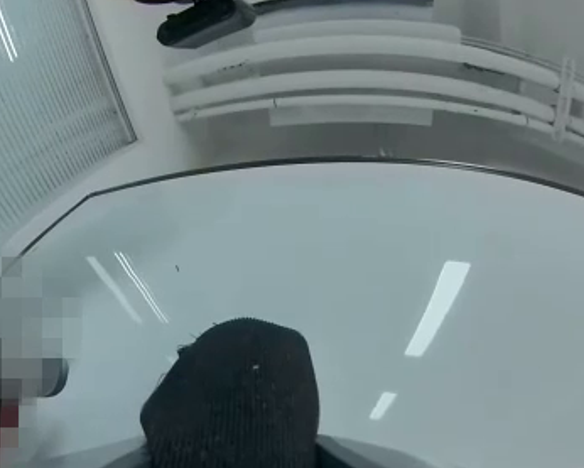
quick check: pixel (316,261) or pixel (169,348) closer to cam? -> pixel (169,348)
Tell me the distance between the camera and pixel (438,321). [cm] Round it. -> 16
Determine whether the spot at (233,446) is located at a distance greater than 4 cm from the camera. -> Yes
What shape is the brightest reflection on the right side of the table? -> A long, thin rectangle
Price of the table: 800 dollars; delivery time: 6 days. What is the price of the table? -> 800 dollars
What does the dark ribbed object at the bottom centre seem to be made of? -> It seems to be made of black ribbed fabric or rubber.
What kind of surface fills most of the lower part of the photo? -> It is a smooth, glossy, pale tabletop.
